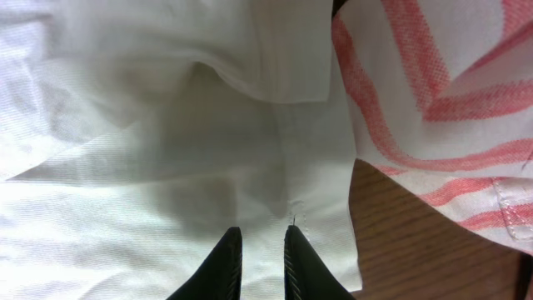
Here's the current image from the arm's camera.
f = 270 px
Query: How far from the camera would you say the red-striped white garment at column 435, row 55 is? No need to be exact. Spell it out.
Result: Sixty-five millimetres.
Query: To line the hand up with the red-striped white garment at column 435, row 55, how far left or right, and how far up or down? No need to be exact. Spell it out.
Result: Forty-two millimetres right; sixty-five millimetres up.
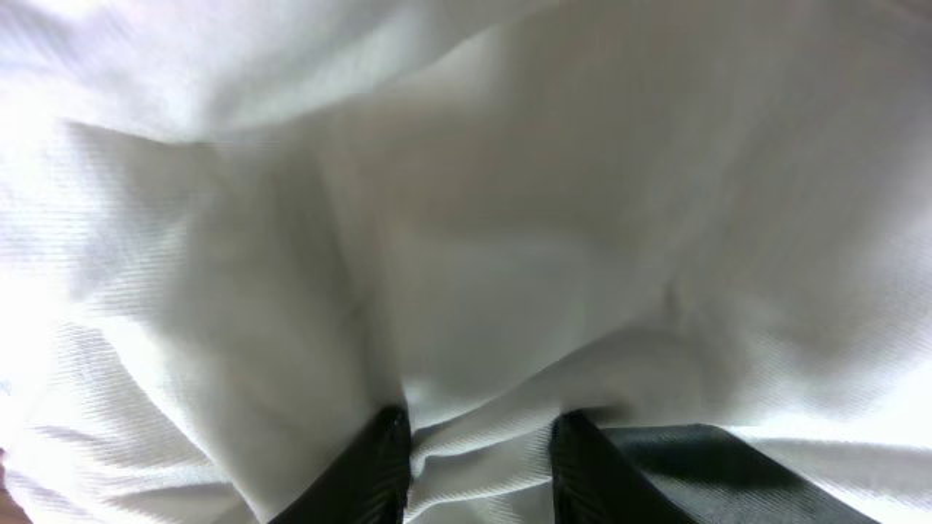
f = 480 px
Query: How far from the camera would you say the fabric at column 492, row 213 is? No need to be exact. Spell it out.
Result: Seventy-nine millimetres.
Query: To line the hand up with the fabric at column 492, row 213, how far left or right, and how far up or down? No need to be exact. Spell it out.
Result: Five millimetres right; forty-five millimetres up.
